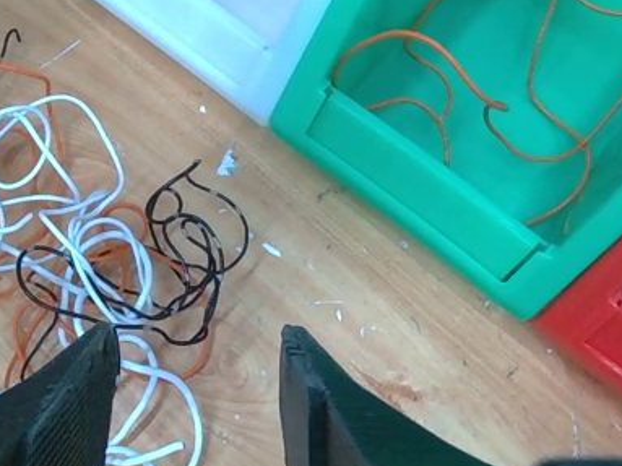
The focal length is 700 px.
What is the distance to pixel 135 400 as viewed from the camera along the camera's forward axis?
265 millimetres

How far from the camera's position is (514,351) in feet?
0.928

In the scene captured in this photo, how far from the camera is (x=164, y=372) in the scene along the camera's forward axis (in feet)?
0.869

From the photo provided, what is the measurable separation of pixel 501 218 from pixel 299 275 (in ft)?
0.267

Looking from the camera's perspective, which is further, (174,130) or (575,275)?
(174,130)

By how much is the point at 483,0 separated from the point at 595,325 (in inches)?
6.21

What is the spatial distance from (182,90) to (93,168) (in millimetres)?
53

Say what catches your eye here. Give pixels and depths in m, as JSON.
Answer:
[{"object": "green bin", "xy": [406, 200], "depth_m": 0.260}, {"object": "white bin", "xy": [171, 13], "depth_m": 0.273}]

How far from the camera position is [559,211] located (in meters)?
0.294

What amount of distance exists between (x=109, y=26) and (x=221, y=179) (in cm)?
9.2

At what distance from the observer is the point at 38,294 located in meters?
0.274

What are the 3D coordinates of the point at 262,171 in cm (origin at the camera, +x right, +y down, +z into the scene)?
(-2.2, -2.6, 29.8)

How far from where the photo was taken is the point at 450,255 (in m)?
0.260

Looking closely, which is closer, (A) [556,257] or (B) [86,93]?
(A) [556,257]

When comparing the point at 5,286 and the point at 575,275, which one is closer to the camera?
the point at 575,275

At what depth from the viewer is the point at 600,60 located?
32.0cm

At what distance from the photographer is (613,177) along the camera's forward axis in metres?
0.250

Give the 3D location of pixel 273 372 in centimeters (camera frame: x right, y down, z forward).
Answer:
(-1.5, 5.5, 27.3)
